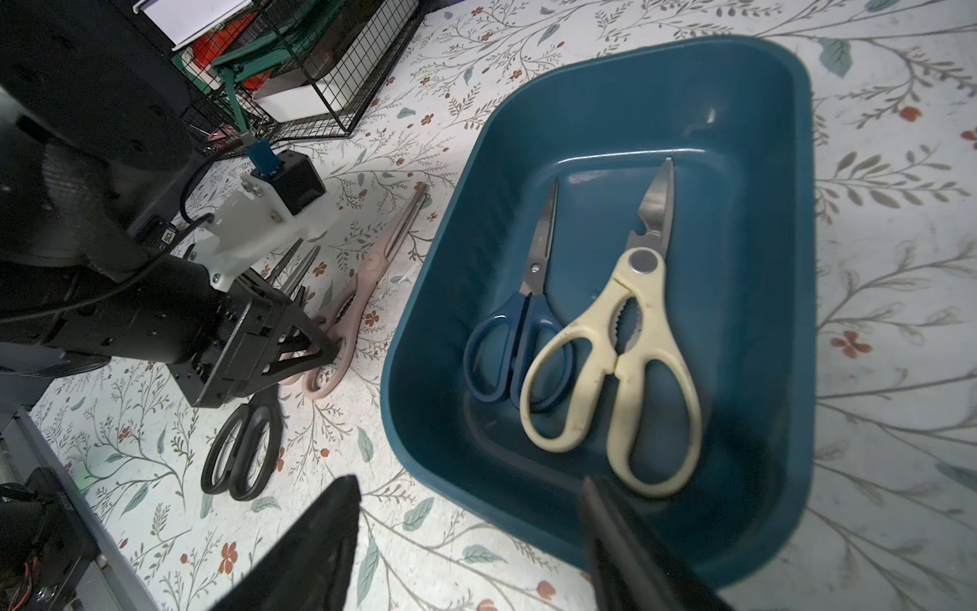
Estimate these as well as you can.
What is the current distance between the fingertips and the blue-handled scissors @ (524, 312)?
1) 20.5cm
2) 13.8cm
2
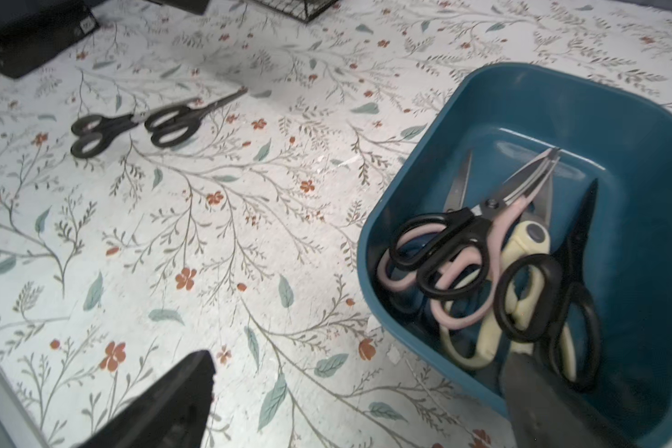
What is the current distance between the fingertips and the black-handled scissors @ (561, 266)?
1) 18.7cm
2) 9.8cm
1
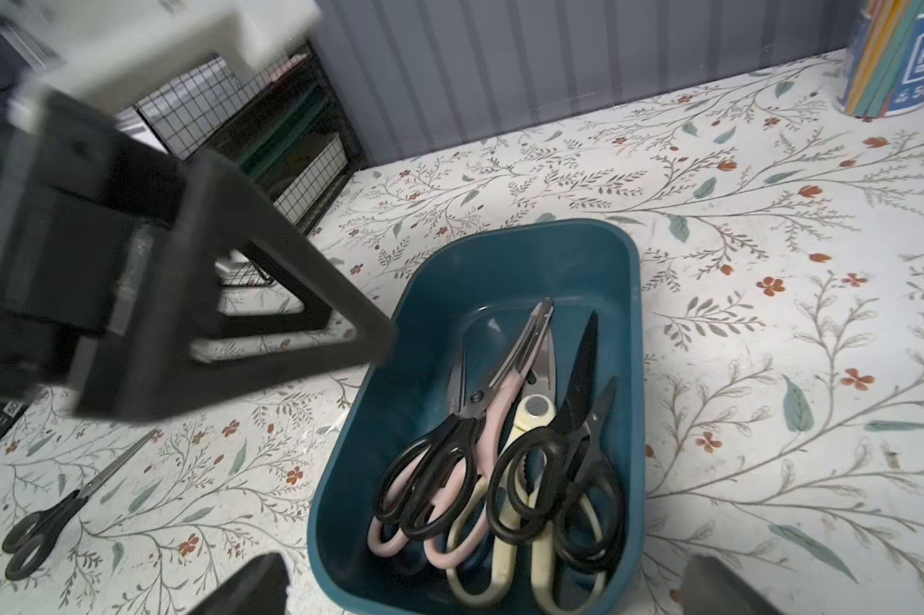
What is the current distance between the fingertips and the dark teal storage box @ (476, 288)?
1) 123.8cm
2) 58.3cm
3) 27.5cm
3
